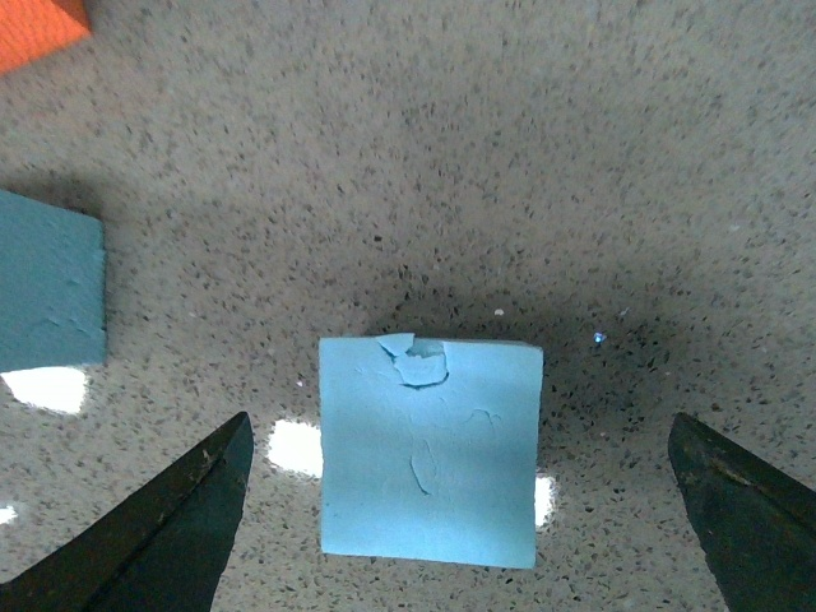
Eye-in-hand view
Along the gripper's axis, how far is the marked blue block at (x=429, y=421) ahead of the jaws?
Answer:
About 1.0 inches along the axis.
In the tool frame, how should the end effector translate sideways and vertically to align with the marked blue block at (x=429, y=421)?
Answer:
It's 0.1 inches left and 0.8 inches down.
